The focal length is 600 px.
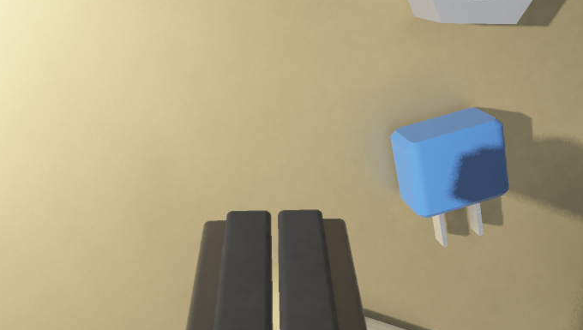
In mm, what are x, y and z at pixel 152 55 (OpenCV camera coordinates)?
(-40, -32, 175)

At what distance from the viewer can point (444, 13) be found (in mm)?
166

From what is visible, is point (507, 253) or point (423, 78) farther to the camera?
point (507, 253)

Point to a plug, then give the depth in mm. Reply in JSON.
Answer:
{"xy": [451, 165], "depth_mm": 182}

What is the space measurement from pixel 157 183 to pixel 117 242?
0.93 inches

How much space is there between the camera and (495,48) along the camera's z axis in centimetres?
19.4

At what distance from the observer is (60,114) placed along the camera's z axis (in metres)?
0.175

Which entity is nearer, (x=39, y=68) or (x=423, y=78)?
(x=39, y=68)

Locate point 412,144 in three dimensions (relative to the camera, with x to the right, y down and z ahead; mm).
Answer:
(36, -6, 180)

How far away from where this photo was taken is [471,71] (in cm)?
19.5

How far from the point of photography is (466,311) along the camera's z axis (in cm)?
22.5

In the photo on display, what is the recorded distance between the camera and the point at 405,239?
211 mm

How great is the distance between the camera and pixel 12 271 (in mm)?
188

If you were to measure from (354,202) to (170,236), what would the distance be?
0.062 meters

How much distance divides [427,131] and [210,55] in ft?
0.229

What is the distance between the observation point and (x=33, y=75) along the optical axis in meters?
0.170

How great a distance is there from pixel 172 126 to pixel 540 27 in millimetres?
121
